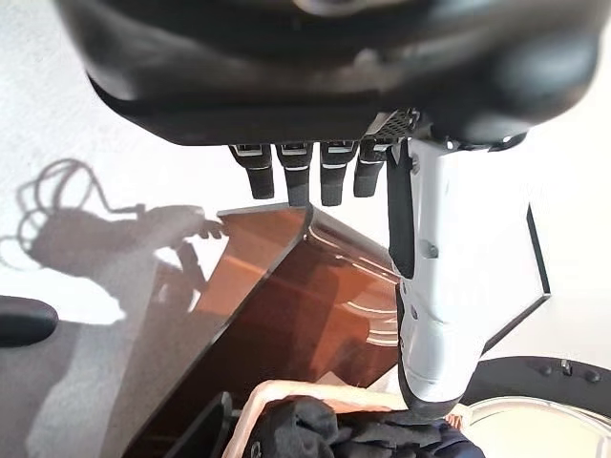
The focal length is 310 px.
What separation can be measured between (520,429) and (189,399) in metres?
0.38

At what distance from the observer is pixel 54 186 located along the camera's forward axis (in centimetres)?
43.4

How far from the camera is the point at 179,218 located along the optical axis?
524 millimetres

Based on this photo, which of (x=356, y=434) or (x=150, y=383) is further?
(x=150, y=383)

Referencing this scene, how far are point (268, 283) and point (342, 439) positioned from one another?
140mm

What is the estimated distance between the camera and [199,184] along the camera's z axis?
551 mm

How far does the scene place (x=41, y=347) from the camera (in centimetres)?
40.8

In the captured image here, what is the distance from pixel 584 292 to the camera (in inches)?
47.70

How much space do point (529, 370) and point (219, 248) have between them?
50.6cm

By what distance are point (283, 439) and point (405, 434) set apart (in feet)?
0.38

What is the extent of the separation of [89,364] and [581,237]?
5.002ft

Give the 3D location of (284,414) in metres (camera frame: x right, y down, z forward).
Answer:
(-0.017, 0.111, 0.178)

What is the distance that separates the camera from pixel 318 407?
0.19 metres

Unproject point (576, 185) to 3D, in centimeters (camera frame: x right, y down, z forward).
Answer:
(95.6, -13.8, 112.3)

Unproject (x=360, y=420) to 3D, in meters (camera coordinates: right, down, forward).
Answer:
(0.035, 0.147, 0.231)

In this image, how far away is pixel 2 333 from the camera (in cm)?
37.1

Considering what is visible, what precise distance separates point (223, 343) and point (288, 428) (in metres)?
0.17

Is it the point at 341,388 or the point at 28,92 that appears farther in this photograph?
the point at 28,92

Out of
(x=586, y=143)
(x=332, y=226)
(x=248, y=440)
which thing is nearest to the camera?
(x=248, y=440)

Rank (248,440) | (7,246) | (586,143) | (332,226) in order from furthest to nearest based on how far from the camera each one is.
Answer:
(586,143), (7,246), (332,226), (248,440)

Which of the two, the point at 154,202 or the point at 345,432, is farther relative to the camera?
the point at 154,202

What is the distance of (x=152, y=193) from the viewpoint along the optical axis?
50.4cm

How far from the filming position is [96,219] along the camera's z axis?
0.46 meters
